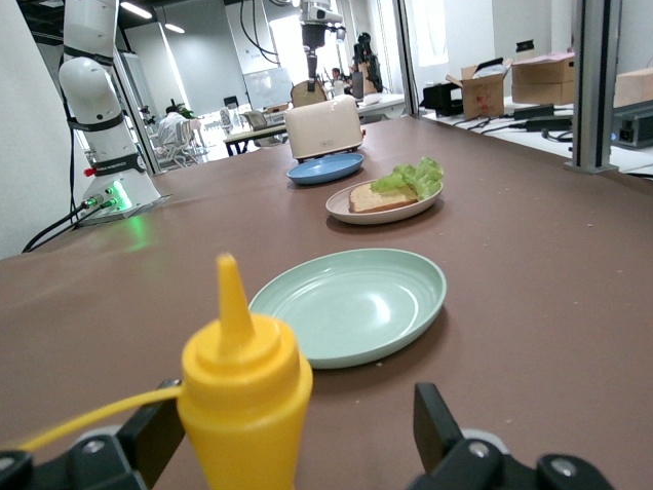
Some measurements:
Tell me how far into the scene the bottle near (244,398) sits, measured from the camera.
approximately 12 cm
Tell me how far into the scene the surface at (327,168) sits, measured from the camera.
approximately 102 cm
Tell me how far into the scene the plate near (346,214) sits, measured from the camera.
approximately 61 cm
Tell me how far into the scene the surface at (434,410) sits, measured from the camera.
approximately 12 cm
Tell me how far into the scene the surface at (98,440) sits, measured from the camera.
approximately 11 cm
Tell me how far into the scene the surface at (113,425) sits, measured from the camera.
approximately 32 cm
